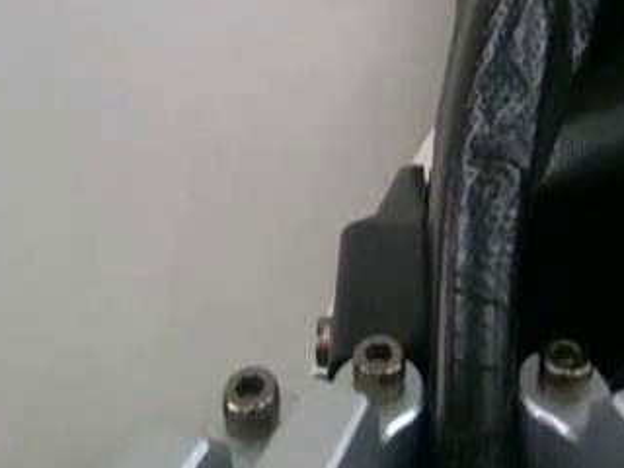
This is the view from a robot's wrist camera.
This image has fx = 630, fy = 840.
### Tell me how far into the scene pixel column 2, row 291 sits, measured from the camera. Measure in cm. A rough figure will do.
It's 44 cm away.

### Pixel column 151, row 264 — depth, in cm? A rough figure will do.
45 cm from the camera.

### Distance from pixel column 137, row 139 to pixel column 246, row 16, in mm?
Somewhere around 91 mm.

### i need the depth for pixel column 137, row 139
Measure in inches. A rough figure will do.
Somewhere near 16 in.

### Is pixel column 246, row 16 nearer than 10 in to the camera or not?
no

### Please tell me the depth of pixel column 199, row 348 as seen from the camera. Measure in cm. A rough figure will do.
Maybe 49 cm.

